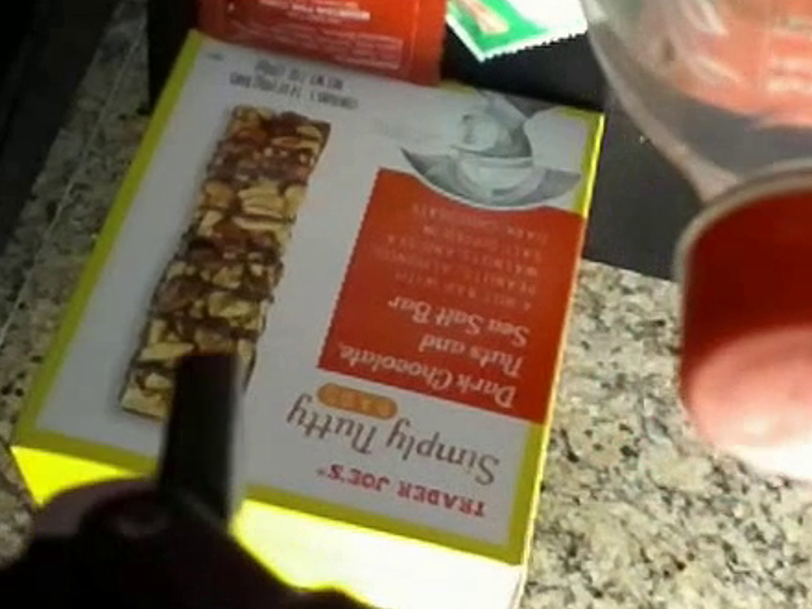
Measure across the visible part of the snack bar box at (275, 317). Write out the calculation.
Actual size ≈ 13.4 cm
Endpoints: (82, 279), (556, 374)
Size in the image = √((556 − 82)² + (374 − 279)²) = 483 px
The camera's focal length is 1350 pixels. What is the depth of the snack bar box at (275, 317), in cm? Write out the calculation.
Distance = focal length × actual size / size in the image = 1350 × 13.4 / 483 = 37.5 cm
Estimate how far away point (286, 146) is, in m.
0.411
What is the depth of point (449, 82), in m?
0.429
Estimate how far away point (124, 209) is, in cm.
39.8
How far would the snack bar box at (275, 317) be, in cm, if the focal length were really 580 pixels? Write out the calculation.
Distance = focal length × actual size / size in the image = 580 × 13.4 / 483 = 16.1 cm
